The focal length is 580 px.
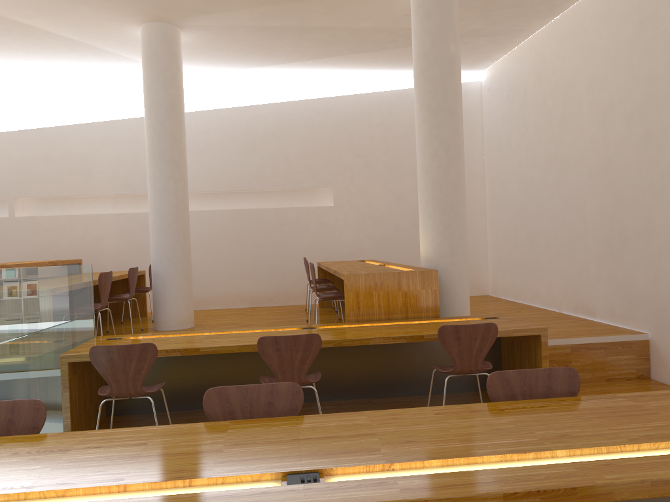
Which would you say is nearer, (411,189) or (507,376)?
(507,376)

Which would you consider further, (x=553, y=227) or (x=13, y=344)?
(x=553, y=227)

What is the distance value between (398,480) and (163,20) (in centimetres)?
580

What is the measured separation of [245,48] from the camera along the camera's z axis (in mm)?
6943

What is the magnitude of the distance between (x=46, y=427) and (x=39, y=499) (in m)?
2.28

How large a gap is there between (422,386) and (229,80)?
215 inches

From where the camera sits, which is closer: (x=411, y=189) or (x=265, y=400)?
(x=265, y=400)

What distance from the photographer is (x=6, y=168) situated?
779cm

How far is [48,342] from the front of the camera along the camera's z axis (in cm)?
364

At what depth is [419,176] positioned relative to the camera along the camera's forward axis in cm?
524

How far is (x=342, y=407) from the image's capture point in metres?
4.34

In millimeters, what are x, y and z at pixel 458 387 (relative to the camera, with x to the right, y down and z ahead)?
(984, 1088, 4628)

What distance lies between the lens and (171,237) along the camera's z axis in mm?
6163

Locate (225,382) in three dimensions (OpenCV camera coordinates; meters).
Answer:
(-0.84, 1.01, 4.45)

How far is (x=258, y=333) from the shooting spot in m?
4.18

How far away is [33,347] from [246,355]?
1.53 meters

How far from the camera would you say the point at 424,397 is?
452cm

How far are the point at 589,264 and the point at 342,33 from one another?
363 centimetres

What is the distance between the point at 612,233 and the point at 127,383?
430cm

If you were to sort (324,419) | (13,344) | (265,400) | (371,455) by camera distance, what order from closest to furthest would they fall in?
1. (371,455)
2. (324,419)
3. (265,400)
4. (13,344)

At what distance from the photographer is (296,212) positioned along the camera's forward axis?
8.18 meters

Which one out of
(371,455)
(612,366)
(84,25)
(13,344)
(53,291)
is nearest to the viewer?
(371,455)

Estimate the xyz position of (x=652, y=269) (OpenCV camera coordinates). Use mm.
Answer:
(2601, 153, 4751)
